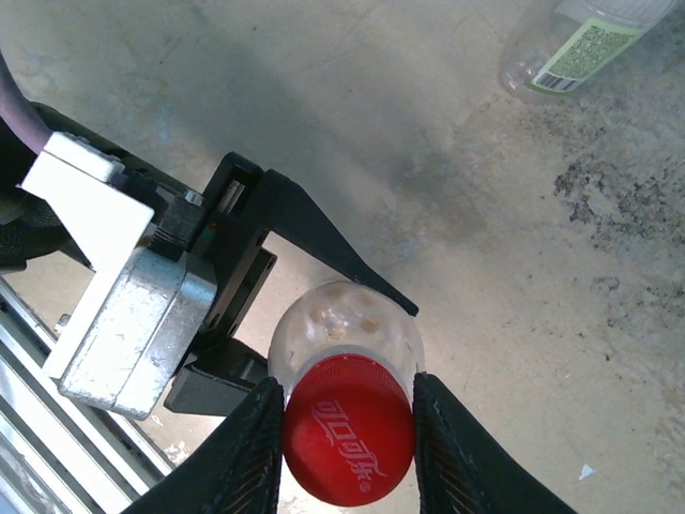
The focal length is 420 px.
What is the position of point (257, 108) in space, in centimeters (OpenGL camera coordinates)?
(-7.0, 12.0, -34.5)

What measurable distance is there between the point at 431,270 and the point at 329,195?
0.337ft

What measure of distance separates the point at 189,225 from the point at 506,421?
12.18 inches

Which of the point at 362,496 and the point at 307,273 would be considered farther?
the point at 307,273

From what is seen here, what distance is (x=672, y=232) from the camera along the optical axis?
1.103ft

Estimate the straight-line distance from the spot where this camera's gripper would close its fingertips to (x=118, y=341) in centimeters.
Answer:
6.2

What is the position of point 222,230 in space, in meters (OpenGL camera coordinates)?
(-0.050, 0.010, -0.174)

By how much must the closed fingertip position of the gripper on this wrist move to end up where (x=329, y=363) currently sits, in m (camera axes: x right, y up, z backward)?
(-0.005, 0.007, -0.004)

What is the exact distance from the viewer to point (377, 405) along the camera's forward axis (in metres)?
0.092

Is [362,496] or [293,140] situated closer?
[362,496]

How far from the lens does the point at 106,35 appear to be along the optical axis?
34.9 cm

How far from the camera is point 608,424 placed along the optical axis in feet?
1.087

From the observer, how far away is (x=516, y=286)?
33.7cm

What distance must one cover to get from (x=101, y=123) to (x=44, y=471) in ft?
0.946

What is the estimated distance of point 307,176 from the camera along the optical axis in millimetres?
343

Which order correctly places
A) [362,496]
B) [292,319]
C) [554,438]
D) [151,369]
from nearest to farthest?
1. [362,496]
2. [151,369]
3. [292,319]
4. [554,438]

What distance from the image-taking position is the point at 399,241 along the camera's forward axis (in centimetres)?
33.9

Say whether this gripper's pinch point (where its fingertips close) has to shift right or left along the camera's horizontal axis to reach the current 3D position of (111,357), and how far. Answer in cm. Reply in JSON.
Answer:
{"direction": "left", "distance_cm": 6.2}

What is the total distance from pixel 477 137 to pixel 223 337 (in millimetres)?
254

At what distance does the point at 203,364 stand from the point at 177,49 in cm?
28.8

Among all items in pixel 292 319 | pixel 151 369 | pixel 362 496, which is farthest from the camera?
pixel 292 319

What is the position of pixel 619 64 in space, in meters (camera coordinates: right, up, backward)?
(0.228, 0.156, -0.342)

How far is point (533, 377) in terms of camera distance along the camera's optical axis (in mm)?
334

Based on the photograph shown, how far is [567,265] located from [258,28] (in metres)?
0.320

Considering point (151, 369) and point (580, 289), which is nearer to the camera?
point (151, 369)

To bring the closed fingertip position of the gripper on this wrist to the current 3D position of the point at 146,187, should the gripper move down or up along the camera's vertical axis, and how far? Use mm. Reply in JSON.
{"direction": "up", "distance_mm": 51}

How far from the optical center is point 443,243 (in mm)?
339
